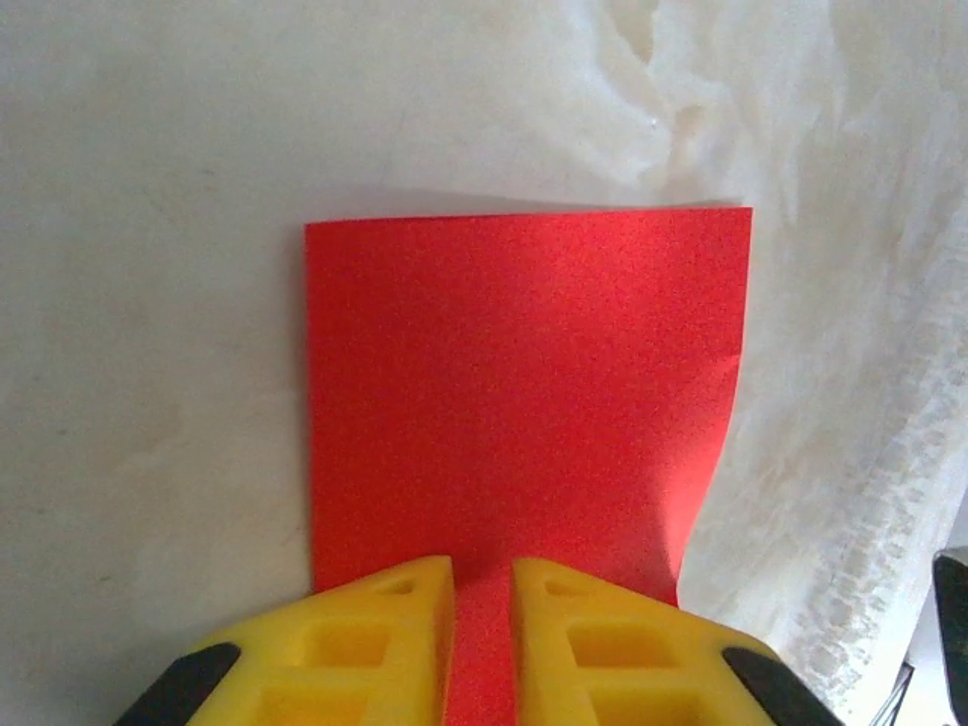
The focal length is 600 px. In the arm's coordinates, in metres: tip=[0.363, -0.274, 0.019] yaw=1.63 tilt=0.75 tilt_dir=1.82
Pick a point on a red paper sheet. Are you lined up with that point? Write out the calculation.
Red paper sheet: pixel (522, 374)
Where the gripper would land, going straight down: (471, 579)
Gap right in the image ≈ 0.010 m
Gap up in the image ≈ 0.033 m
Image right, in the arm's axes = (cos(yaw), sin(yaw)) = (cos(1.63), sin(1.63)) = (-0.059, 0.998)
Image up, in the arm's axes = (-sin(yaw), cos(yaw)) = (-0.998, -0.059)
Move = gap right · image right + gap up · image up = 0.010 · (-0.059, 0.998) + 0.033 · (-0.998, -0.059) = (-0.034, 0.008) m
Target = tip + move = (0.363, -0.274) + (-0.034, 0.008) = (0.329, -0.266) m
Length of the move = √((-0.034)² + 0.008²) = 0.035 m
Lined up (within 0.02 m)? 0.035 ≥ 0.02, so no
